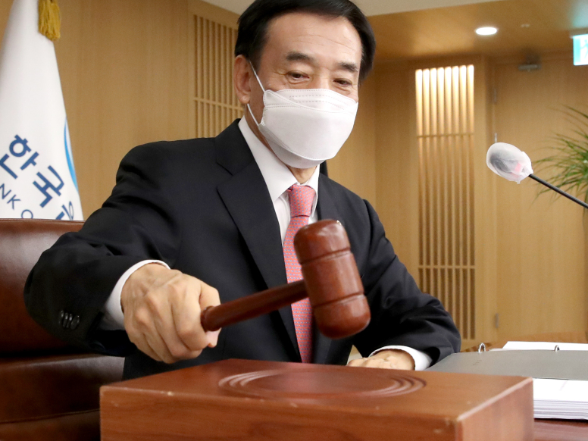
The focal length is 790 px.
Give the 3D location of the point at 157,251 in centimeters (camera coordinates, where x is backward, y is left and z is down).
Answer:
(-130, 23, 5)

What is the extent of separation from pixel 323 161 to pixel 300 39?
0.89 ft

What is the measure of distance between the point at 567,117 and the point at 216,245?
6672mm

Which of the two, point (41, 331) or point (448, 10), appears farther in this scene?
point (448, 10)

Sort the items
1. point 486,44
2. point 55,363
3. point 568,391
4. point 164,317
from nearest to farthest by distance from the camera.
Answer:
point 164,317
point 568,391
point 55,363
point 486,44

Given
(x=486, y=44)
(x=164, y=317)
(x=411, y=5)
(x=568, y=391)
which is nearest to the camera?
(x=164, y=317)

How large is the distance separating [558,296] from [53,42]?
5338mm

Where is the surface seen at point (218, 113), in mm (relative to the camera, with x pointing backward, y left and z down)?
(-5850, 558, -791)

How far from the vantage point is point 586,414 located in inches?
41.8

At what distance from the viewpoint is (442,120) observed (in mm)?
7737

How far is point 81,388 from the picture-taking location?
144cm

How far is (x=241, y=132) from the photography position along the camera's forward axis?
5.08ft

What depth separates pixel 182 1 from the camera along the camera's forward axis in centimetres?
547

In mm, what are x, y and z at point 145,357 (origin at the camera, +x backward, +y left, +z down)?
(-1232, 233, 215)

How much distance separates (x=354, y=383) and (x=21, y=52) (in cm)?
331

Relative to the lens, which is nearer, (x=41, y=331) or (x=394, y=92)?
(x=41, y=331)

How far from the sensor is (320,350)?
1347 mm

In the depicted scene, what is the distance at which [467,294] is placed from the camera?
767 centimetres

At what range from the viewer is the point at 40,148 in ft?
11.9

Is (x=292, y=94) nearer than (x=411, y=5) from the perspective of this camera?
Yes

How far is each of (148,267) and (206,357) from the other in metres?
0.36

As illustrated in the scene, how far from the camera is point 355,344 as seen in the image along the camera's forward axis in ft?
5.04

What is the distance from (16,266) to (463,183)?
6579mm
